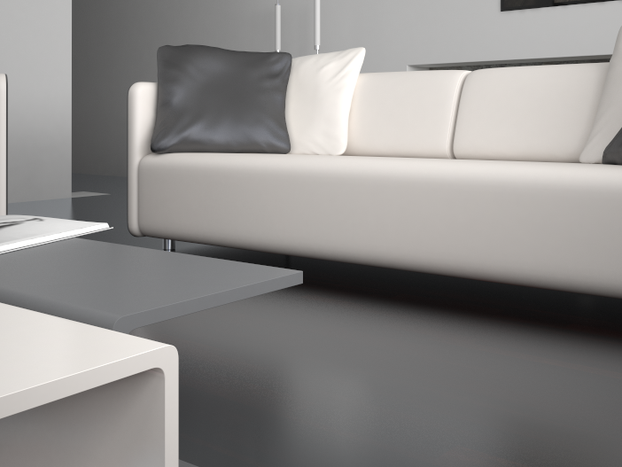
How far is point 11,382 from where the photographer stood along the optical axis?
597mm

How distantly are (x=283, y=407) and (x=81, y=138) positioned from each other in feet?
21.3

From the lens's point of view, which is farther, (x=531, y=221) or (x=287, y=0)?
(x=287, y=0)

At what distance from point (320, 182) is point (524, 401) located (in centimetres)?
118

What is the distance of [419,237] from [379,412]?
0.95 metres

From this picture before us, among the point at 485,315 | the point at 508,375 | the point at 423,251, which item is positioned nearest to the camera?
the point at 508,375

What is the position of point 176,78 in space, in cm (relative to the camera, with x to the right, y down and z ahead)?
(-53, -61, 303)

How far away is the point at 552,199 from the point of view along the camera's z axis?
2044 mm

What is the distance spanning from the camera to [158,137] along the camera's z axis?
2.97m

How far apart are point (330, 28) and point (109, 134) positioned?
8.88 feet

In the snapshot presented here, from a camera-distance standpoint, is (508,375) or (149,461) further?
(508,375)

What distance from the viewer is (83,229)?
1334 mm

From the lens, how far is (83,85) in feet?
24.1

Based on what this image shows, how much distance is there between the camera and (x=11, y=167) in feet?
15.8

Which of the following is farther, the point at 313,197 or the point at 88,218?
the point at 88,218

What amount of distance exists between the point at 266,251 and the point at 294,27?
10.9 feet

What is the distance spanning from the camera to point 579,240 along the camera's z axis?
2.02m

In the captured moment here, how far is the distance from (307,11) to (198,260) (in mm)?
4732

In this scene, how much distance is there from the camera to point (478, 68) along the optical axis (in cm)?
503

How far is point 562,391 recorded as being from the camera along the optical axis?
4.97 feet

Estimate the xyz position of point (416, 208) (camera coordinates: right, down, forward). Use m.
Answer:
(0.31, -0.07, 2.29)

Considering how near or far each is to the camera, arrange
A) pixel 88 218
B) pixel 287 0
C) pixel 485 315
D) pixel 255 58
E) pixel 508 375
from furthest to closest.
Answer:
pixel 287 0 > pixel 88 218 > pixel 255 58 > pixel 485 315 > pixel 508 375

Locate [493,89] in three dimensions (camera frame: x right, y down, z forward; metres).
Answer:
(0.66, -0.51, 2.76)
